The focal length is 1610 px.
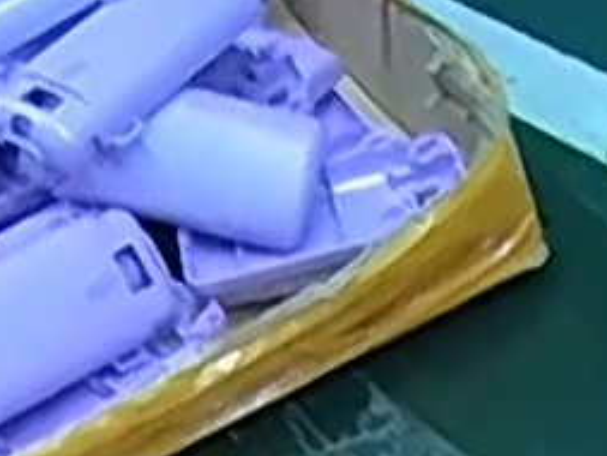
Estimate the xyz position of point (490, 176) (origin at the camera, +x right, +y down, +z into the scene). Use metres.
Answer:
(0.057, -0.016, 0.485)

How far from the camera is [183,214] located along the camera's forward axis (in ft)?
1.702

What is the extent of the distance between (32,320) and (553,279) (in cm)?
17.3

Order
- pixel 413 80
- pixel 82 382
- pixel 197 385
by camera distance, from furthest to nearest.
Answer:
pixel 413 80 → pixel 82 382 → pixel 197 385

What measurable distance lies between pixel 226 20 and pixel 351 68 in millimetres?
90

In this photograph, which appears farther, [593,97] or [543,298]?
[593,97]

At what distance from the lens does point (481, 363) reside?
51.4 centimetres

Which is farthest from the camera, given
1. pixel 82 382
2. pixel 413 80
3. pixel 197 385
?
pixel 413 80

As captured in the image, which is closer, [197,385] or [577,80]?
[197,385]

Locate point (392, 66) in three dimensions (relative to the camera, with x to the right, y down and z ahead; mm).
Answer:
(32, -58, 576)

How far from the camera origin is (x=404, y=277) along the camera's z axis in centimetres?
47.8

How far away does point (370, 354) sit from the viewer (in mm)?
509

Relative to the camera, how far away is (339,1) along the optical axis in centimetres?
62.0

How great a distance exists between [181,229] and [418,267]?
0.280 ft

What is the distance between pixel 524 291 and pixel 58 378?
15.5cm

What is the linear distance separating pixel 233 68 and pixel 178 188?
8.0cm

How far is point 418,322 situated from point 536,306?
0.045 metres

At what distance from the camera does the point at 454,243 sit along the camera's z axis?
1.605 feet

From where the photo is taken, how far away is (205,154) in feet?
1.694

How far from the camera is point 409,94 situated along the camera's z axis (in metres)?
0.569

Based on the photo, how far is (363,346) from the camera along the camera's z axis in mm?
497

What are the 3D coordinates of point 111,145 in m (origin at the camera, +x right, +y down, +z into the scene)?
(-0.059, -0.026, 0.500)

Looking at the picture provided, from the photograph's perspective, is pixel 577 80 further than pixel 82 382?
Yes
